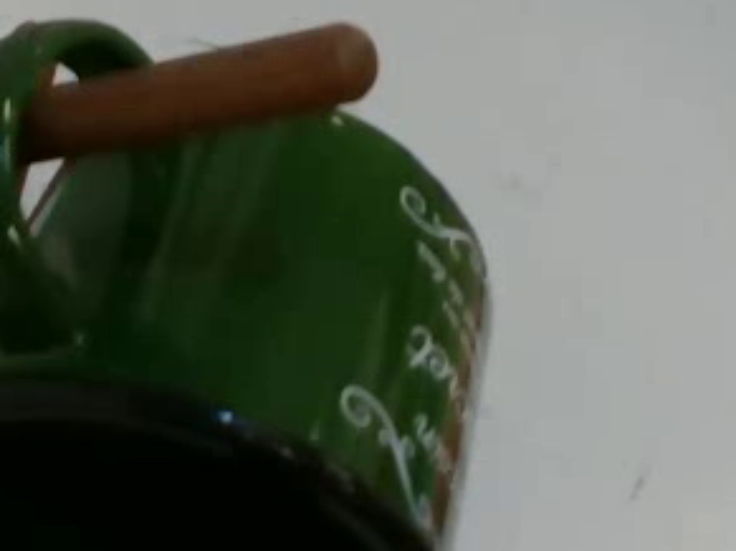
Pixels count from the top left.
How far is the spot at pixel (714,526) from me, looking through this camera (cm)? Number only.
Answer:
49.6
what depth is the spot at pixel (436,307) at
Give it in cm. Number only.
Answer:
22.1
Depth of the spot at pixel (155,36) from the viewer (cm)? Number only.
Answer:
61.6
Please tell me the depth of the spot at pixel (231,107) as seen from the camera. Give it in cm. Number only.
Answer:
18.1
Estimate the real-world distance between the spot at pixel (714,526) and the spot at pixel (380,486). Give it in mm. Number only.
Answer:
330
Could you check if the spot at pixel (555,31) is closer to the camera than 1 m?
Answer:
Yep
